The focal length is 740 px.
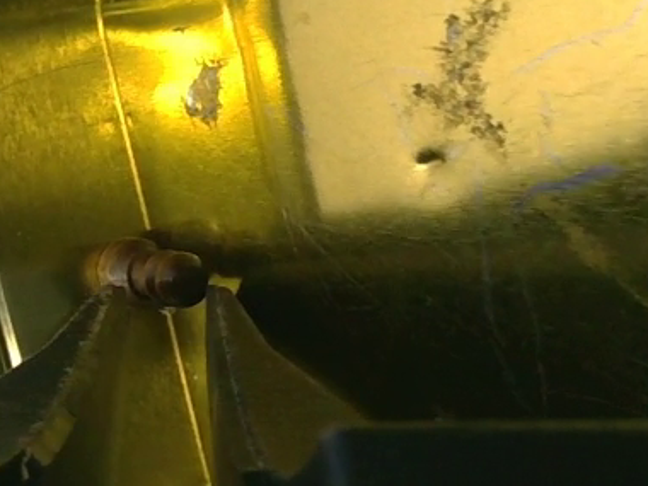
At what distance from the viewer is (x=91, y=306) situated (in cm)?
12.5

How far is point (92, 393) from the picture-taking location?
0.360 feet

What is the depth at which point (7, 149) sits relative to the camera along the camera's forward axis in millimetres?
124

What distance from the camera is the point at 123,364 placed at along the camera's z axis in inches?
5.13

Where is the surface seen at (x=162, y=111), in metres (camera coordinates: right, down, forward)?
(-0.031, -0.025, 0.139)

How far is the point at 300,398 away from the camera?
9.1 cm

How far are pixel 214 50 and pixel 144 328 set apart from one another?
0.174 feet

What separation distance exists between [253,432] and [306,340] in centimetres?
5.6

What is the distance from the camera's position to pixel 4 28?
0.403ft

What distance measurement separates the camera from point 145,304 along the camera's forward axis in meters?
0.137

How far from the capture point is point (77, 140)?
0.132 m

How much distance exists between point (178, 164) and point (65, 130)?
23 mm

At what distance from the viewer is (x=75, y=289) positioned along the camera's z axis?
0.442 ft

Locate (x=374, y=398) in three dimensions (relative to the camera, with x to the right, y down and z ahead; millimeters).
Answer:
(8, 26, 128)

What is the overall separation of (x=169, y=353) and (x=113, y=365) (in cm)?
1.3

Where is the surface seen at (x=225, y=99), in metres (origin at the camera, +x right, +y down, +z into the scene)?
(-0.018, -0.026, 0.133)

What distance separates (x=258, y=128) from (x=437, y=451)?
100mm

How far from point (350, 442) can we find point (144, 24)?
0.114m
